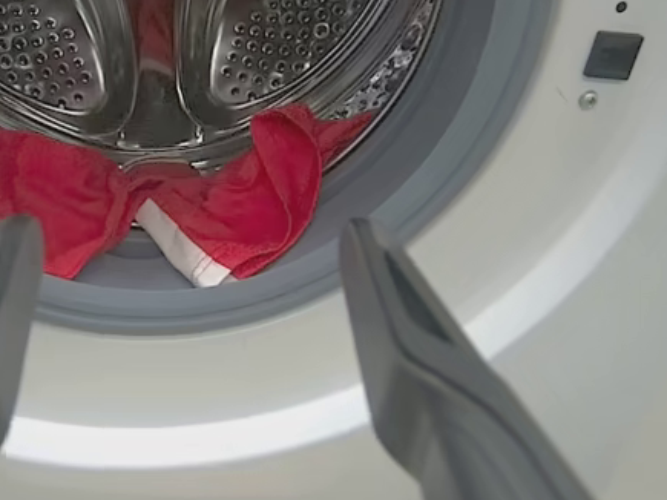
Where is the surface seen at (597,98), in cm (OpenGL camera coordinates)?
(11.9, 6.9, -35.9)

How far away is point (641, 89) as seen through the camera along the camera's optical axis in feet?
1.175

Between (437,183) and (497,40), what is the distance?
71 millimetres

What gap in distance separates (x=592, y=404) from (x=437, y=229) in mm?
146

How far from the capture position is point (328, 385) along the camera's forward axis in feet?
1.375

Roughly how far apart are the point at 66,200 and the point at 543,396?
27.9 centimetres

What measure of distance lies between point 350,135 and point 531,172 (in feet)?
0.326

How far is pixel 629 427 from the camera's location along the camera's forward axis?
1.546 feet

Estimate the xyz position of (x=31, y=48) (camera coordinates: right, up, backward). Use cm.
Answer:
(-24.9, 16.6, -58.1)

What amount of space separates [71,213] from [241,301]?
103 mm

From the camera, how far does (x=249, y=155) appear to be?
1.407 ft

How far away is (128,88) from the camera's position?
2.130 ft

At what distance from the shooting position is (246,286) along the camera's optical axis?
373 mm

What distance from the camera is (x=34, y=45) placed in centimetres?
58.5

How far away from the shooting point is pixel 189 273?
38.0cm

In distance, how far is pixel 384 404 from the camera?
89 mm

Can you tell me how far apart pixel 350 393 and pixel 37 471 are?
0.563ft

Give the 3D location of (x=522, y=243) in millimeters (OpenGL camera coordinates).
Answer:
(92, 4, -395)
